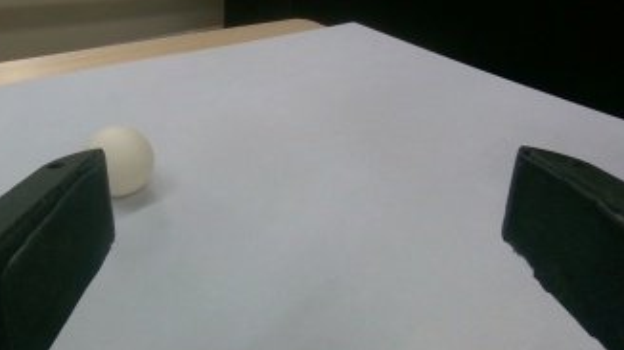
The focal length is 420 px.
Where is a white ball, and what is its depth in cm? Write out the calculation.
Location: (123, 142)
Edge pixels: (109, 126), (139, 188)
Size in the image = sqrt((139 - 109)^2 + (188 - 126)^2) = 69 px
Real size: about 3.9 cm
Depth = focal length * real size / size in the image = 420 * 3.9 / 69 = 23.7 cm
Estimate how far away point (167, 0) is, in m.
1.65
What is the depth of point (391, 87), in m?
0.42
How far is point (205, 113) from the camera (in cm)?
33.5
